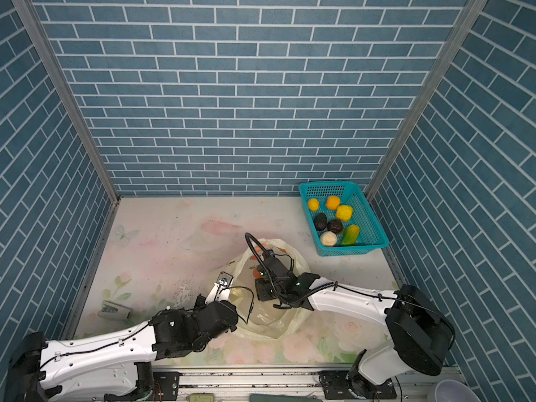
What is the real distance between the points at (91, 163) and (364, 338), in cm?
119.9
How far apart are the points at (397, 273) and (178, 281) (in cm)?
85.3
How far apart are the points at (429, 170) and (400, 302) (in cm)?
62.5
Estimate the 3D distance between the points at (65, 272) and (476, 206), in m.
1.262
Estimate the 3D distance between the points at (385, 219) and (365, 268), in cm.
28.5
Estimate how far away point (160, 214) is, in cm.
118.1
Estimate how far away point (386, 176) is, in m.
1.153
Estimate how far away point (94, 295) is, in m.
0.937
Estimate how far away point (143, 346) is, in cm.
48.2
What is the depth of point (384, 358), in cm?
55.6
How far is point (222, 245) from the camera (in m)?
1.080
